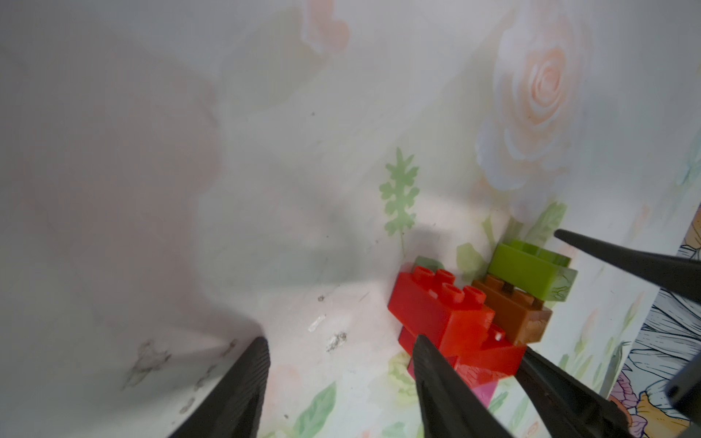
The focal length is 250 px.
(1) Depth reading at pixel (242, 183)?
1: 0.04 metres 2: 0.01 metres 3: 0.02 metres 4: 0.08 metres
Solution: 4
(2) Depth reading at pixel (348, 25)?
1: 0.17 metres 2: 0.08 metres
Solution: 2
(3) Depth reading at pixel (527, 92)?
1: 0.13 metres 2: 0.06 metres
Solution: 1
(4) Depth reading at pixel (529, 157)?
1: 0.28 metres 2: 0.15 metres 3: 0.08 metres
Solution: 2
